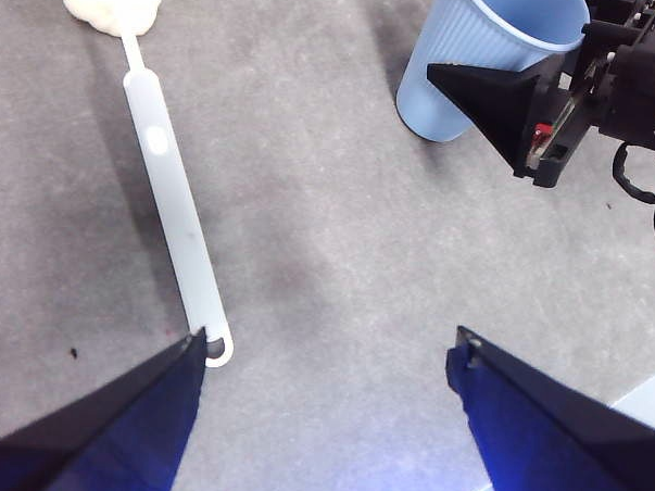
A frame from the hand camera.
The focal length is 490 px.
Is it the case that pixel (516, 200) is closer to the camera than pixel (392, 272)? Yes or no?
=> No
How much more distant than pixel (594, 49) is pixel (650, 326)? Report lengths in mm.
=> 113
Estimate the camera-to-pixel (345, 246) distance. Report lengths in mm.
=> 305
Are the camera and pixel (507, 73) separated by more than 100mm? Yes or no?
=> Yes
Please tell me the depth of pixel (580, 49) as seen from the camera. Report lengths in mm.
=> 263
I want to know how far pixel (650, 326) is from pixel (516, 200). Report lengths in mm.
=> 139
